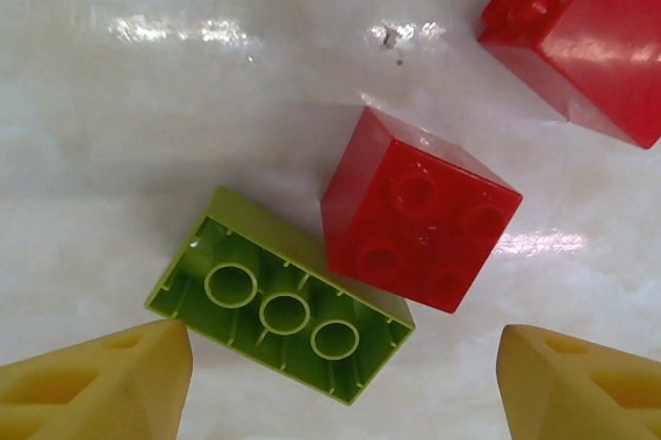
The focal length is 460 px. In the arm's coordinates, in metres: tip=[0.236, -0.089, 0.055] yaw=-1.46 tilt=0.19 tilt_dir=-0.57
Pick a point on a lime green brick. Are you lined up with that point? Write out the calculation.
Lime green brick: pixel (249, 282)
Spot straight below the gripper: (333, 287)
Error right in the picture ≈ -0.021 m
Error up in the picture ≈ -0.002 m
Picture right, in the arm's axes = (cos(yaw), sin(yaw)) = (cos(-1.46), sin(-1.46)) = (0.111, -0.994)
Picture up, in the arm's axes = (-sin(yaw), cos(yaw)) = (0.994, 0.111)
Move = error right × picture right + error up × picture up = -0.021 × (0.111, -0.994) + (-0.002) × (0.994, 0.111) = (-0.004, 0.021) m
Goal = tip + move = (0.236, -0.089) + (-0.004, 0.021) = (0.232, -0.068) m
Length of the move = √((-0.004)² + 0.021²) = 0.021 m
Lined up (within 0.02 m)? 0.021 ≥ 0.02, so no
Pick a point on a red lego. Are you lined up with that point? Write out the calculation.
Red lego: pixel (608, 27)
Spot straight below the gripper: (333, 287)
Error right in the picture ≈ 0.055 m
Error up in the picture ≈ 0.063 m
Picture right, in the arm's axes = (cos(yaw), sin(yaw)) = (cos(-1.46), sin(-1.46)) = (0.111, -0.994)
Picture up, in the arm's axes = (-sin(yaw), cos(yaw)) = (0.994, 0.111)
Move = error right × picture right + error up × picture up = 0.055 × (0.111, -0.994) + 0.063 × (0.994, 0.111) = (0.069, -0.048) m
Goal = tip + move = (0.236, -0.089) + (0.069, -0.048) = (0.305, -0.137) m
Length of the move = √(0.069² + (-0.048)²) = 0.084 m
Lined up (within 0.02 m)? 0.084 ≥ 0.02, so no
